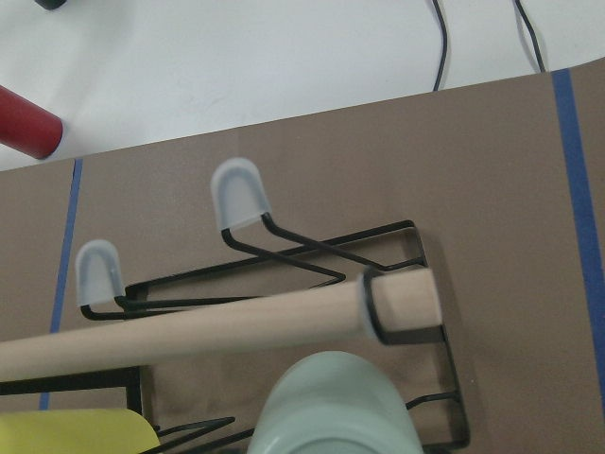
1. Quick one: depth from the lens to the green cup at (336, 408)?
Roughly 13.9 cm from the viewpoint.
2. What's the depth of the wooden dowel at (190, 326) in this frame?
Somewhere near 12.4 cm.
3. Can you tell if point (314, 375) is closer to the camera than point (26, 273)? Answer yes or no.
Yes.
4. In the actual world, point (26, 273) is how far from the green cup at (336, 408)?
Around 37.6 cm.
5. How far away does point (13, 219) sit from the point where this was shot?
It's 42.9 cm away.
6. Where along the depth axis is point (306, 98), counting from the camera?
Point (306, 98) sits about 46.3 cm away.
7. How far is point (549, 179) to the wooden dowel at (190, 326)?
Straight line: 23.8 cm.
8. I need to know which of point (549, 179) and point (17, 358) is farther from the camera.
Point (549, 179) is farther.
